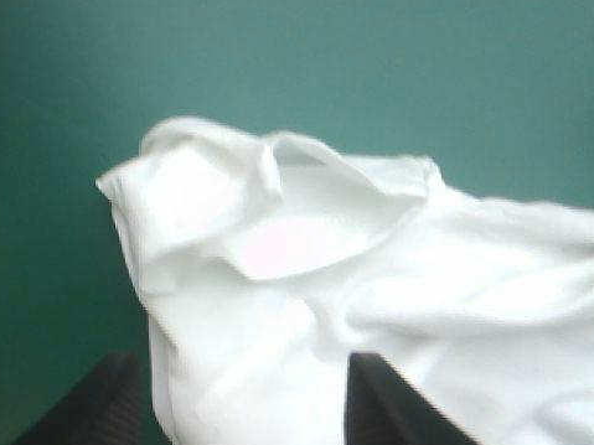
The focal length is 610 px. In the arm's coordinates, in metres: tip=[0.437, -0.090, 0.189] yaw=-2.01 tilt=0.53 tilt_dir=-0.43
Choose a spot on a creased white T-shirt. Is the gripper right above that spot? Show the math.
Creased white T-shirt: at (284, 255)
Going straight down, the gripper lands at: (249, 369)
Error right in the picture ≈ 0.014 m
Error up in the picture ≈ 0.041 m
Picture right, in the arm's axes = (cos(yaw), sin(yaw)) = (cos(-2.01), sin(-2.01)) = (-0.425, -0.905)
Picture up, in the arm's axes = (-sin(yaw), cos(yaw)) = (0.905, -0.425)
Move = error right × picture right + error up × picture up = 0.014 × (-0.425, -0.905) + 0.041 × (0.905, -0.425) = (0.031, -0.030) m
New position = tip + move = (0.437, -0.090) + (0.031, -0.030) = (0.468, -0.120) m
Length of the move = √(0.031² + (-0.030)²) = 0.043 m
Lined up (within 0.02 m)? 0.043 ≥ 0.02, so no
